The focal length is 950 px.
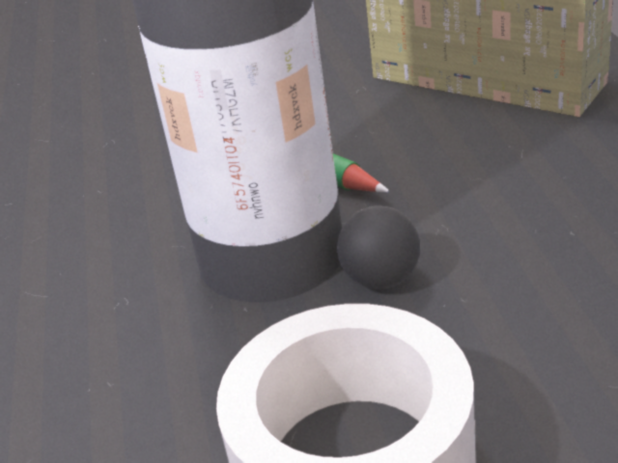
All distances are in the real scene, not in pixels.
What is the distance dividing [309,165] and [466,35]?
22.5 centimetres

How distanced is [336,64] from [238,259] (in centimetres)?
29.3

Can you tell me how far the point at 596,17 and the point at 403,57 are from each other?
0.473 feet

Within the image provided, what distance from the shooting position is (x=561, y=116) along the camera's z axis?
65.2cm

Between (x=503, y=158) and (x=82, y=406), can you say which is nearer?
(x=82, y=406)

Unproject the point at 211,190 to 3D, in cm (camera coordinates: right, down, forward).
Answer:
(-5.0, -2.1, 49.1)

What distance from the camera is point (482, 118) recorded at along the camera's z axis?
2.175 feet

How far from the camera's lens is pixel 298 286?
52.9cm

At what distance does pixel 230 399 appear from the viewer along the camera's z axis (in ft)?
1.331

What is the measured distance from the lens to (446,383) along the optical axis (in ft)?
1.304

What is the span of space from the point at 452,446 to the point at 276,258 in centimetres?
17.3

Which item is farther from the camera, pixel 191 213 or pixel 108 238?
pixel 108 238

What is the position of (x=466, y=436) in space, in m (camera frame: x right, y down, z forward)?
(0.064, 0.083, 0.386)

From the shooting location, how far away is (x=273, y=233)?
0.504 m

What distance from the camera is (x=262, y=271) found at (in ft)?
1.698

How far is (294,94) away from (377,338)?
128mm

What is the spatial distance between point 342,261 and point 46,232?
214 millimetres

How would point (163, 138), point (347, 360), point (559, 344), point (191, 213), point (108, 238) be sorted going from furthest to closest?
1. point (163, 138)
2. point (108, 238)
3. point (191, 213)
4. point (559, 344)
5. point (347, 360)

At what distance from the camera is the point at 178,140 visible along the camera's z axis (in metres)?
0.485

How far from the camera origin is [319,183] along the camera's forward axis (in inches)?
19.93

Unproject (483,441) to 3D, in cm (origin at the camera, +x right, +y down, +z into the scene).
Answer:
(7.9, 9.6, 43.2)

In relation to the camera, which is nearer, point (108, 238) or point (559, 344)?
point (559, 344)

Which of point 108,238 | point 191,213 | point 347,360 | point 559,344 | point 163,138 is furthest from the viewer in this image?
point 163,138
